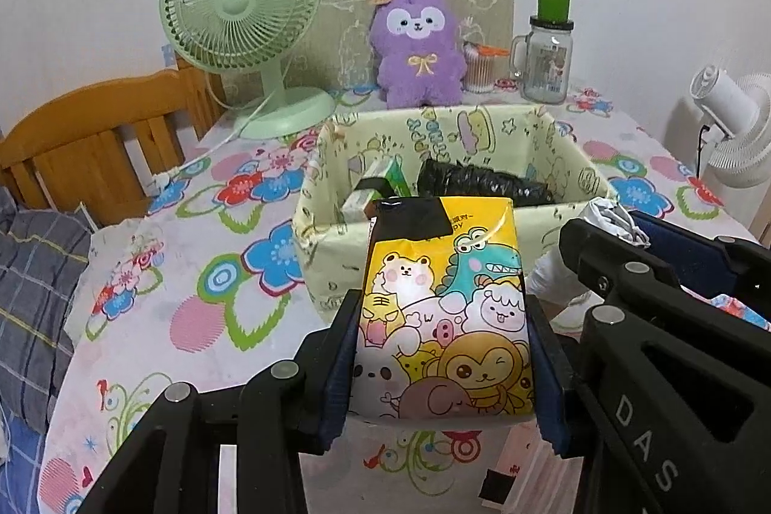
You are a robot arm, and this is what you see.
Q1. If this photo were printed on thin paper and viewed from the back against a light, which side would the pale green cartoon fabric box at <519, 139> be on, left or right?
A1. left

Q2. To swap the green lid and the purple plush, which way should someone at the camera slide the green lid, right or left?
A2. left

Q3. Suppose a caption reads 'the green lid appears on the right side of the purple plush'. Is the caption correct?
A3. yes

Q4. With fake shallow focus locked on the nearest part of the scene, which of the purple plush or the yellow cartoon-animal tissue pack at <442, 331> would look softer?
A4. the purple plush

